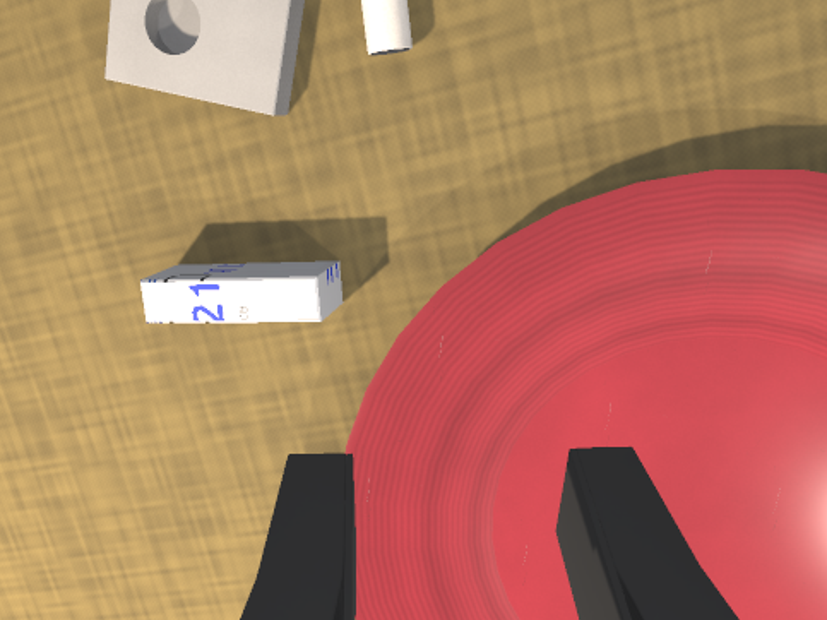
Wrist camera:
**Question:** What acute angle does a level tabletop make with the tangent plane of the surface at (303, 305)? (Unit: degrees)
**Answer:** 0

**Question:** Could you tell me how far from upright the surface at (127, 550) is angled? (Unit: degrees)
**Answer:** 90

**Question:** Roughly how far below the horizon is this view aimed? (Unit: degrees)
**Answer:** 72

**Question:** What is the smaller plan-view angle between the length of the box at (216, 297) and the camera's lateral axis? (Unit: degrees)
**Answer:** 3

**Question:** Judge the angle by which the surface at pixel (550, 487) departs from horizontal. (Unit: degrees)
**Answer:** 0

